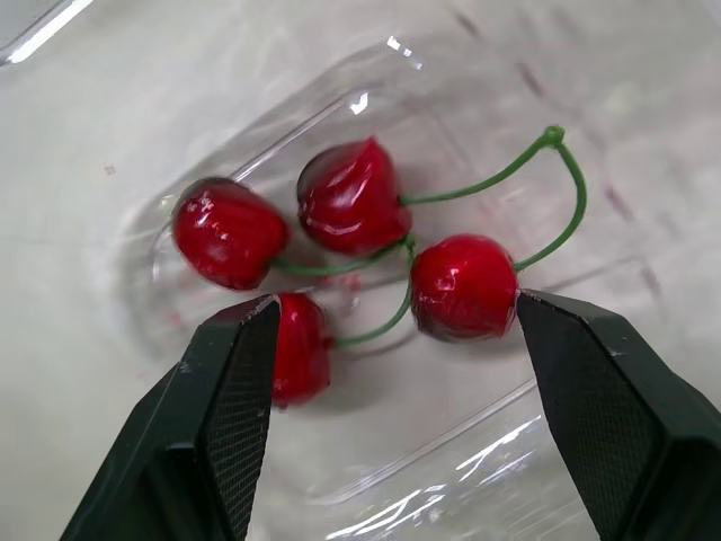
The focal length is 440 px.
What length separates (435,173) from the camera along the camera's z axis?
133 millimetres

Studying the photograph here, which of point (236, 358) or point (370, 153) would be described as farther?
point (370, 153)

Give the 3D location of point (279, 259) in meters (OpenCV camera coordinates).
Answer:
(-0.024, -0.003, 0.132)

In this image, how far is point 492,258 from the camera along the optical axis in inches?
4.30

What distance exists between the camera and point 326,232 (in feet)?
0.38

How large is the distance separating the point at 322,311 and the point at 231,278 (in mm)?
29

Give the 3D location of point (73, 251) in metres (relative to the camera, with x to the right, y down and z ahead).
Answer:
(-0.094, -0.006, 0.145)

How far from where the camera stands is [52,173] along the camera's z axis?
0.14 meters

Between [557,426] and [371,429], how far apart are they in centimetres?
6.7

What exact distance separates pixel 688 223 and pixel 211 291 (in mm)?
143

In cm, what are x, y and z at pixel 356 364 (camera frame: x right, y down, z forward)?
(-0.1, 2.9, 13.7)

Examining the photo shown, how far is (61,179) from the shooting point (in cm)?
14.5

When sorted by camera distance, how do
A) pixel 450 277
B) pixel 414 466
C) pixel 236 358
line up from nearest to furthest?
pixel 236 358, pixel 450 277, pixel 414 466

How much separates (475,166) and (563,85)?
34 mm

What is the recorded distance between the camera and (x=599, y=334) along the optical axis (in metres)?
0.07

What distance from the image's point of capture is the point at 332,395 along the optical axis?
13.8cm

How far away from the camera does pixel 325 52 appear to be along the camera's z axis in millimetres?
136

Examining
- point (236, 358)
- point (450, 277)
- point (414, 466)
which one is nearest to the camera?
point (236, 358)

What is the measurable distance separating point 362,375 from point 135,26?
133 millimetres

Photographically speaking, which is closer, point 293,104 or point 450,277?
point 450,277

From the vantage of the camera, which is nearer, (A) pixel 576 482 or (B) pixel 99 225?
(A) pixel 576 482

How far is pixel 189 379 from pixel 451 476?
3.86 inches

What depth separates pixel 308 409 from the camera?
139 millimetres
